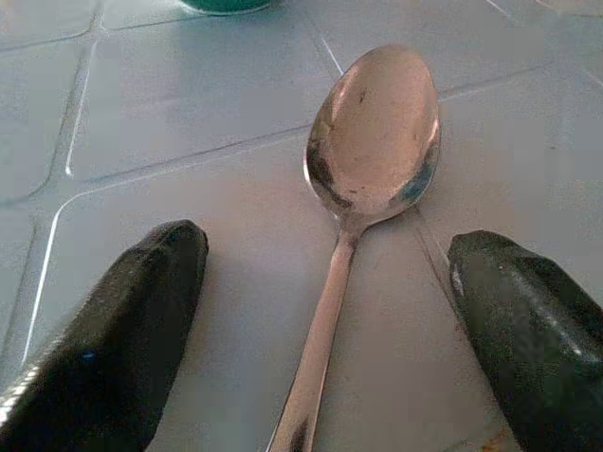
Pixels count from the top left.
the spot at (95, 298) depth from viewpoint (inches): 2.5
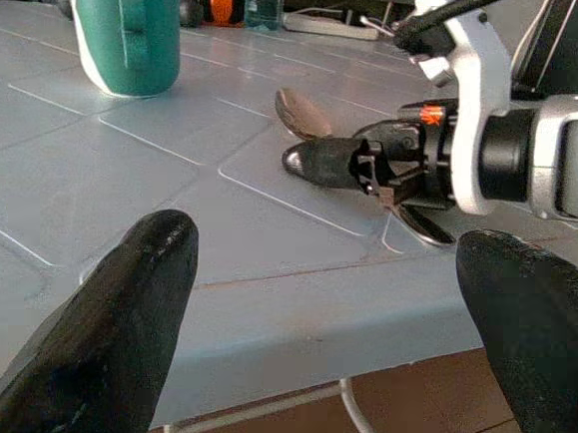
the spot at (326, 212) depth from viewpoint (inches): 9.0
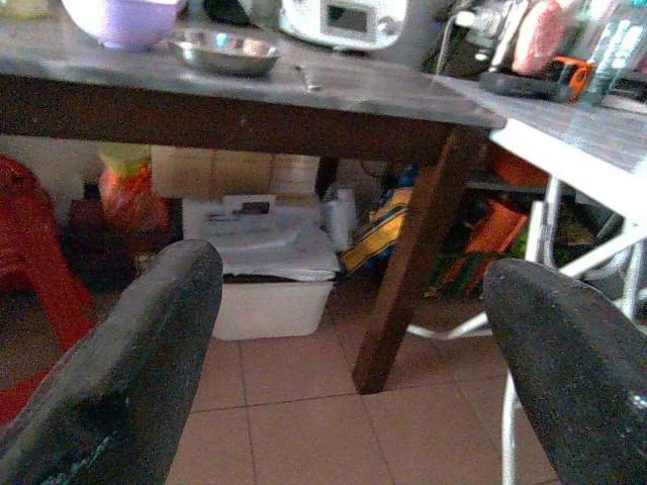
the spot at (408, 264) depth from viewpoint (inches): 31.0
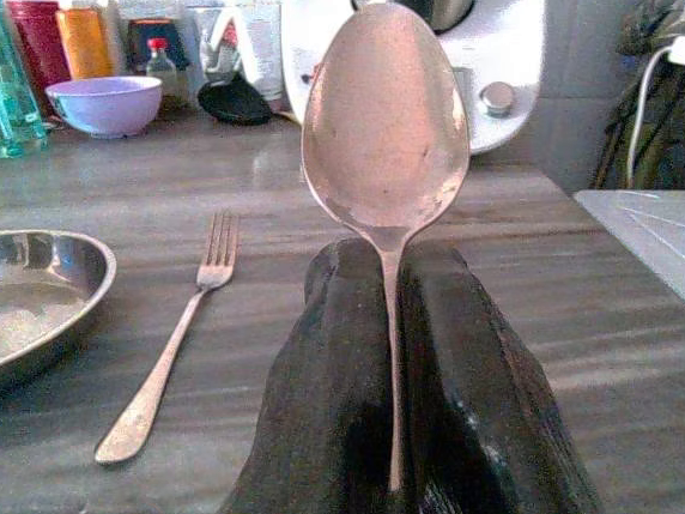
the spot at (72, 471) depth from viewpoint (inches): 7.6
